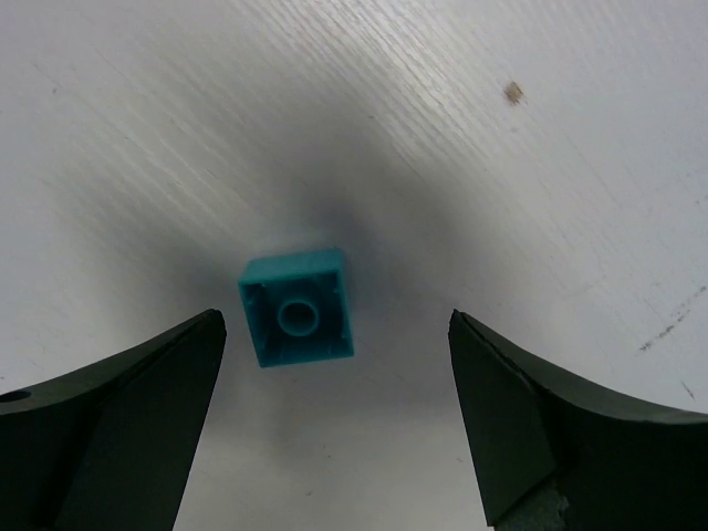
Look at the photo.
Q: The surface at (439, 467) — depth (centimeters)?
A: 19.1 centimeters
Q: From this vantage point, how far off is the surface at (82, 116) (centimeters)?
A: 13.4 centimeters
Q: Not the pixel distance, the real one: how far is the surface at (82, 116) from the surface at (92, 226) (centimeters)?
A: 3.6 centimeters
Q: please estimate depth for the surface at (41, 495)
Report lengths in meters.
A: 0.065 meters
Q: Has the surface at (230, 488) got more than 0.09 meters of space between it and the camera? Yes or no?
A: yes
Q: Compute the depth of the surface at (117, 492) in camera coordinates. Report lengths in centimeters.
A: 8.3 centimeters
